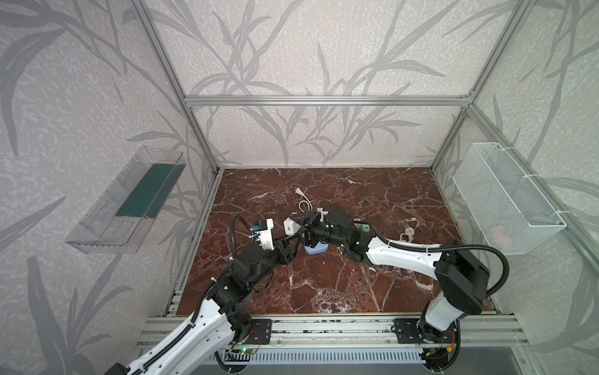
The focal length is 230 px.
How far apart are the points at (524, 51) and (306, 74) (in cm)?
73.5
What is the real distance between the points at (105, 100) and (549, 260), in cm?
133.6
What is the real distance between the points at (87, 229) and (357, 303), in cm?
81.6
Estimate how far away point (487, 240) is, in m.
0.75
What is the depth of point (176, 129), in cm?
94.9
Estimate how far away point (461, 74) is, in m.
0.91
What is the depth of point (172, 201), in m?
0.93
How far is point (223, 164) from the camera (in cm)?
126.3
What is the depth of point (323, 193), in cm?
113.6
